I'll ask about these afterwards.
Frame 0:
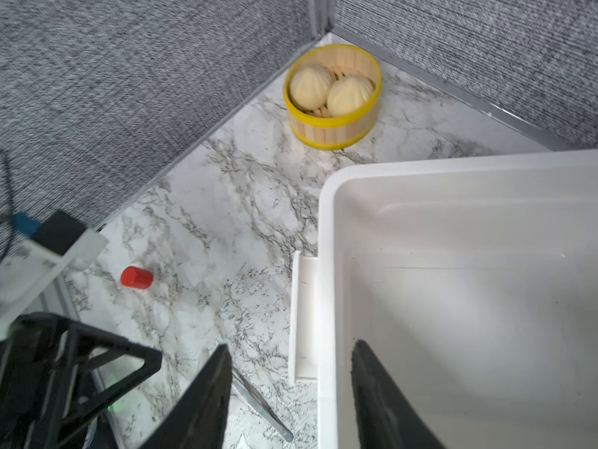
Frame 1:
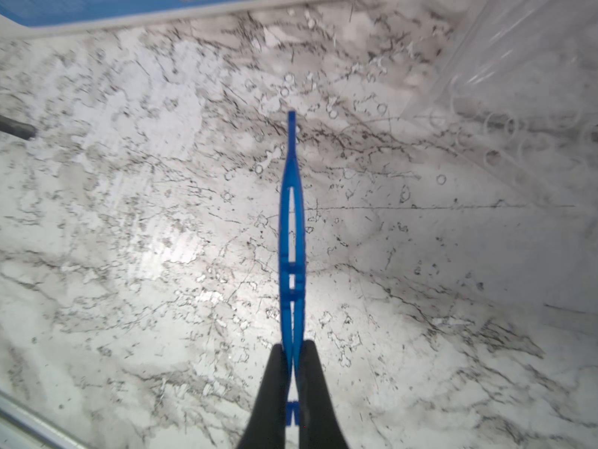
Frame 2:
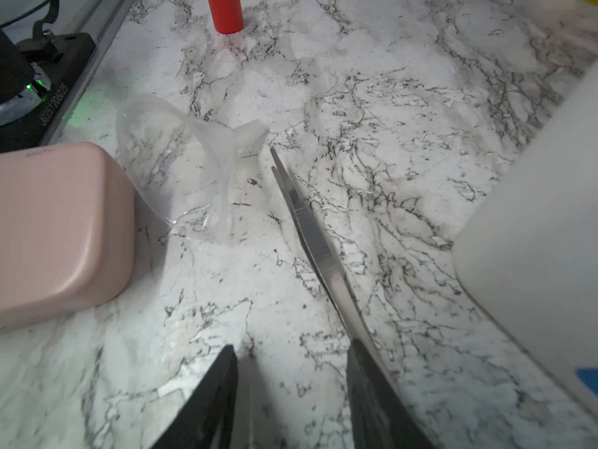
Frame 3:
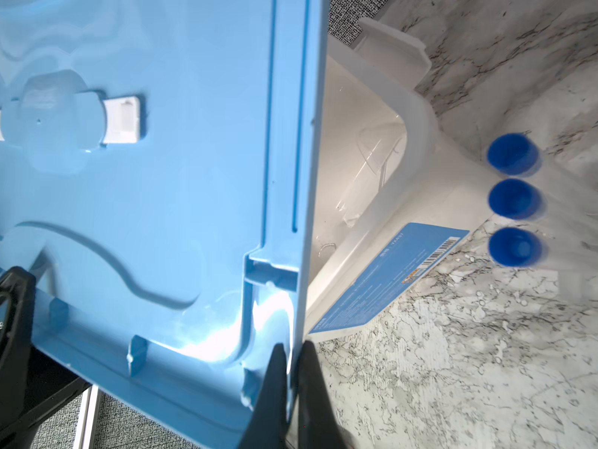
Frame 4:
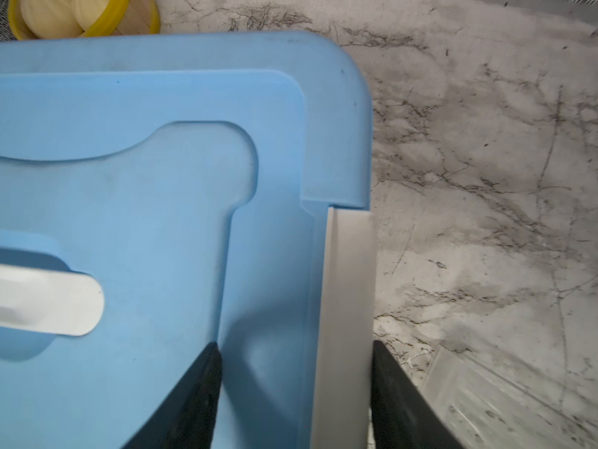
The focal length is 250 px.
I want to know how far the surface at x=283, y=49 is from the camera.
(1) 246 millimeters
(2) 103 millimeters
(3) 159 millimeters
2
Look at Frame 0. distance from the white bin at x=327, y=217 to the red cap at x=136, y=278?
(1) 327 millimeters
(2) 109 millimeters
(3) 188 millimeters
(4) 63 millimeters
1
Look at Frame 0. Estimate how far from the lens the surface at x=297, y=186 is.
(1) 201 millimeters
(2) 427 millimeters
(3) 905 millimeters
2
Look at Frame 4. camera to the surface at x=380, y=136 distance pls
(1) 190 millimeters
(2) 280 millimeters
2
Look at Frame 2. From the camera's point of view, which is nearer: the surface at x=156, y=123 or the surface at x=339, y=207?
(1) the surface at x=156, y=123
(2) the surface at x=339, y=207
2
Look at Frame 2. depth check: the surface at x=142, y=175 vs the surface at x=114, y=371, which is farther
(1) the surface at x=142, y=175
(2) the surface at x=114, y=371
1
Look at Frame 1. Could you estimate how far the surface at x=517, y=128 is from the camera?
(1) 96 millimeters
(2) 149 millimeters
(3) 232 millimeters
2
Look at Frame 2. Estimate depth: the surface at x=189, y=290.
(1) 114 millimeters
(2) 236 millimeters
1
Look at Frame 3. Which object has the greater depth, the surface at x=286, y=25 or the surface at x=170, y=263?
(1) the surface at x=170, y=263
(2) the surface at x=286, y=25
1
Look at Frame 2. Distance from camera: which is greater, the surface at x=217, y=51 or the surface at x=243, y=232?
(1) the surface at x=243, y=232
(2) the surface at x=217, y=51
2
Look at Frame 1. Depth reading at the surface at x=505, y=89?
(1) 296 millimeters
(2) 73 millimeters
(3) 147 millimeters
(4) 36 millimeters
3
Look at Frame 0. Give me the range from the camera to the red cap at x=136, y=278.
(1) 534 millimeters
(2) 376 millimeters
2
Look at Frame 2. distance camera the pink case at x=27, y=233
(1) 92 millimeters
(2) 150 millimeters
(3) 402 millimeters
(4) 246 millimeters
1
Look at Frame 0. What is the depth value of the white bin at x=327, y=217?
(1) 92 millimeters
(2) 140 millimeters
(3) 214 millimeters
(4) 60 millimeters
3
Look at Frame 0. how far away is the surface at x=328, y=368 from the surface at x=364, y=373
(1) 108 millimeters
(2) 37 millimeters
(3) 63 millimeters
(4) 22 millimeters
1
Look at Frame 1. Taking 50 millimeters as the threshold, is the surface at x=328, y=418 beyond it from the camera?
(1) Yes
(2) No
1
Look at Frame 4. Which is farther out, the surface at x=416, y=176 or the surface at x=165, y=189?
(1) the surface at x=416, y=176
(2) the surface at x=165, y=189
1
